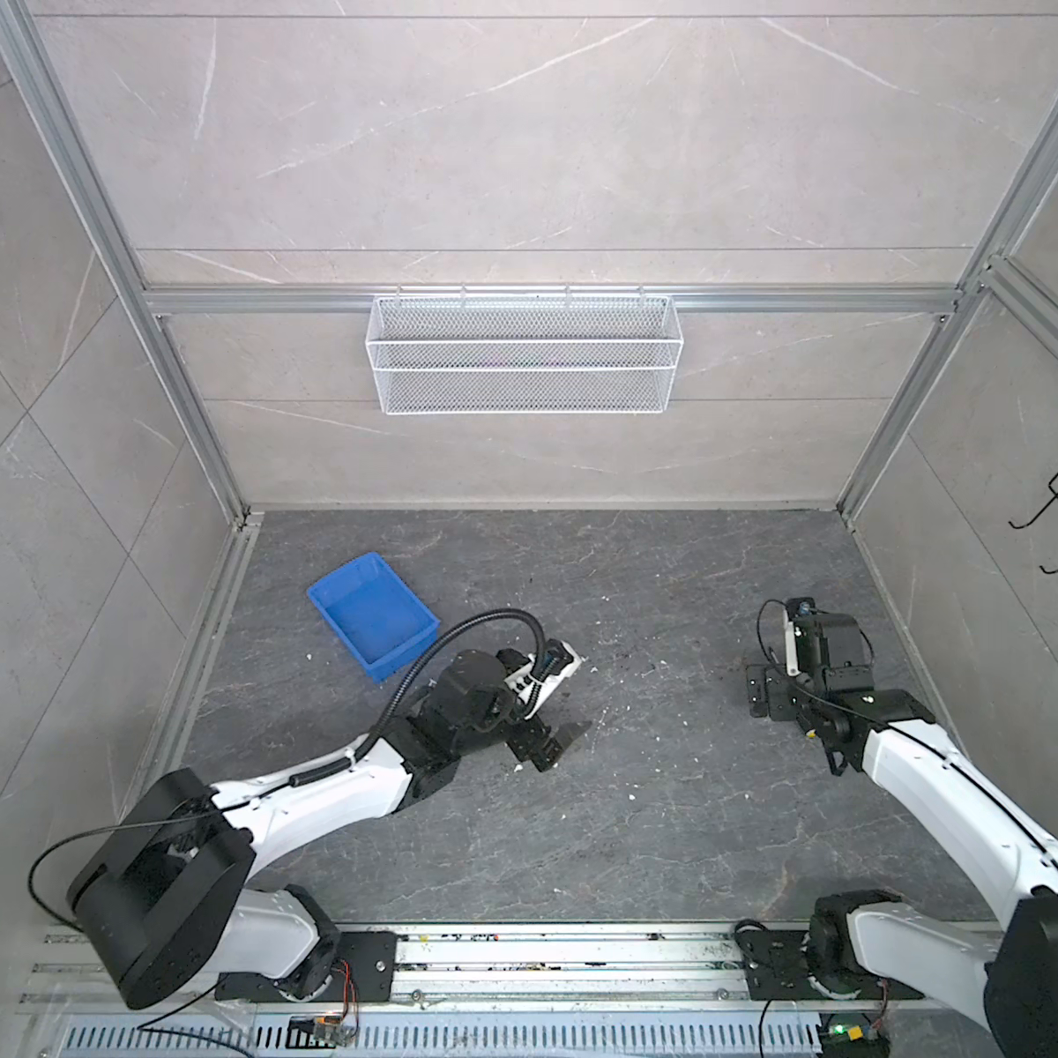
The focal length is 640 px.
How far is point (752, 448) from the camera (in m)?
1.180
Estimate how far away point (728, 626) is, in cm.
106.8
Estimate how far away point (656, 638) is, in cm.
105.3
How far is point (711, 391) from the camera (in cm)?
106.8
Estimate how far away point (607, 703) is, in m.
0.975
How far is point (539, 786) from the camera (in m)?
0.892
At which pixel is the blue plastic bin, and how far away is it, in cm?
(388, 628), 107.6 cm
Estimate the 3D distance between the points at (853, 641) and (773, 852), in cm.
34.4
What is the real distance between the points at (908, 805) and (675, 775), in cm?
38.0
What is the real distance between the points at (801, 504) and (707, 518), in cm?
21.0
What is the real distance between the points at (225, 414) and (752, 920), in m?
1.103
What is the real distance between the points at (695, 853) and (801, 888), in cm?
13.4
